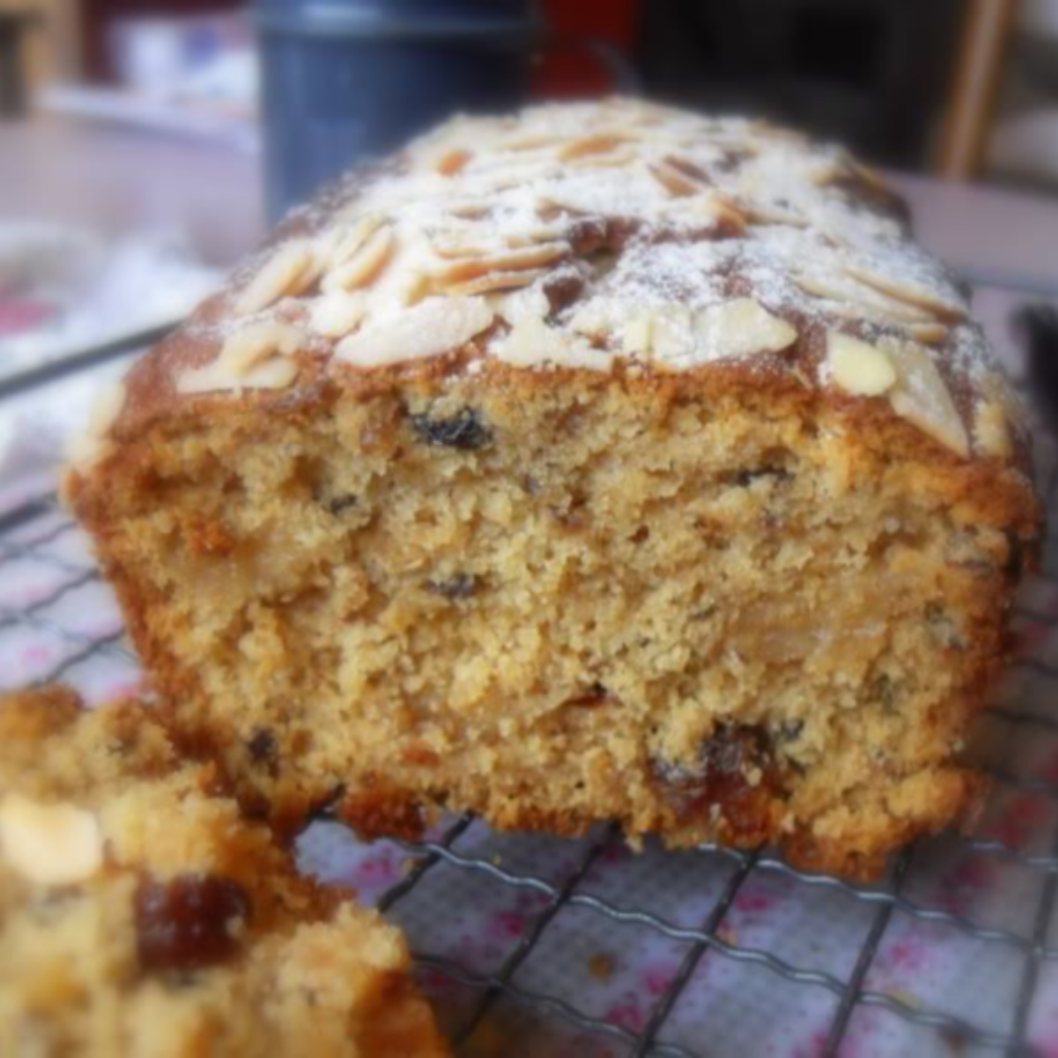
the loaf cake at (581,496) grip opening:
114 mm.
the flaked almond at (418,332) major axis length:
18 mm.
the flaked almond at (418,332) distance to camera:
240 mm.
